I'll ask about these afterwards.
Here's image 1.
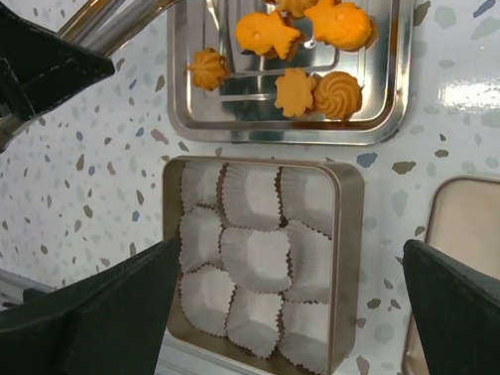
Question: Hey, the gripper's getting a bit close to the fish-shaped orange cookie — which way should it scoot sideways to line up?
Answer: Right.

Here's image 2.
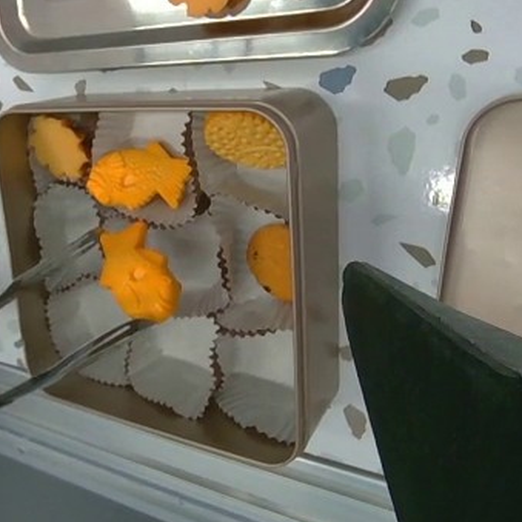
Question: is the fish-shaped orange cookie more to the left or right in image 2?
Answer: Left.

